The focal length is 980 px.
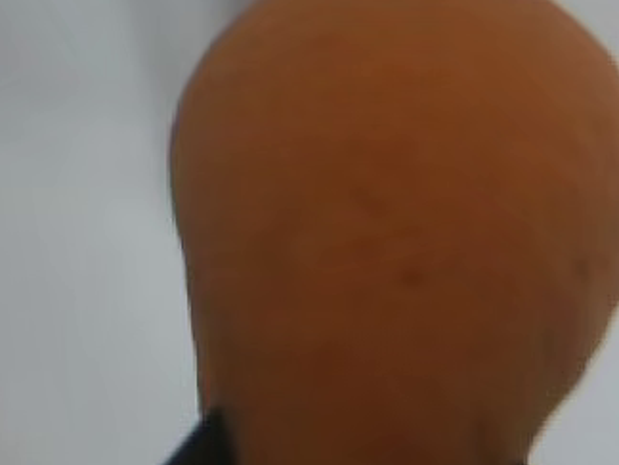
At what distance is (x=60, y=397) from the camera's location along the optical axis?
0.22 meters

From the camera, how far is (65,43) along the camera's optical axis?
0.614 ft

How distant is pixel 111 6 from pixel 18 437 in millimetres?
104

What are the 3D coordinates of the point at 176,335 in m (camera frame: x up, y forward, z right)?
(-0.021, 0.211, -0.028)

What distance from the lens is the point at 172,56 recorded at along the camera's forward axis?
184 millimetres

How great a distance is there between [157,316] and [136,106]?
0.05 m

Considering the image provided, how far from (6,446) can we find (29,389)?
17mm

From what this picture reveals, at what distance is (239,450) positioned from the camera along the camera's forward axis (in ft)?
0.29

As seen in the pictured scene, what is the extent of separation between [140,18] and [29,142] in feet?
0.12

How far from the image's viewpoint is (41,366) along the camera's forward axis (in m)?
0.22

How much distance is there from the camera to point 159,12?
18.1cm

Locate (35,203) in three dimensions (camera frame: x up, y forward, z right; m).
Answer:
(0.006, 0.204, -0.056)

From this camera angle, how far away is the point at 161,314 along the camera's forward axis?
0.21m

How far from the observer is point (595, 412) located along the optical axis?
0.20 m

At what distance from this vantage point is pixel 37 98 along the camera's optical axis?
19.4 cm

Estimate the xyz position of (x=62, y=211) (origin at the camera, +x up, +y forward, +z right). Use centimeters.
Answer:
(0.4, 20.4, -5.1)

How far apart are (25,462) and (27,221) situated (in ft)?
0.20
